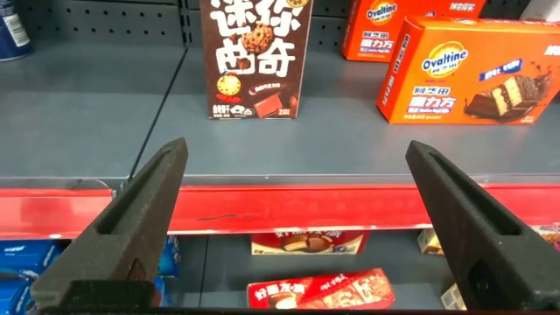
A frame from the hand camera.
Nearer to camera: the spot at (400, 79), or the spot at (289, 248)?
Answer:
the spot at (400, 79)
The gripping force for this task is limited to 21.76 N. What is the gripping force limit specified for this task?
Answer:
The specified gripping force limit is 21.76 N.
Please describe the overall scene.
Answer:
Two dark gripper fingers extend into view in front of a grey shelving unit with a red strip along its edge. The upper shelf holds a brown box with a cookie picture and orange boxes, with a dark perforated panel behind them. Red packages are visible on the level below, along with blue packaging at the left.
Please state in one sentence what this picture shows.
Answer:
The picture shows packaged snacks on grey shelves with a red strip along the edge, viewed between the two dark fingers of a gripper.
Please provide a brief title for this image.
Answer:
Gripper Facing Snack Shelves
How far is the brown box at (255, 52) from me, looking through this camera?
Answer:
26.9 centimetres
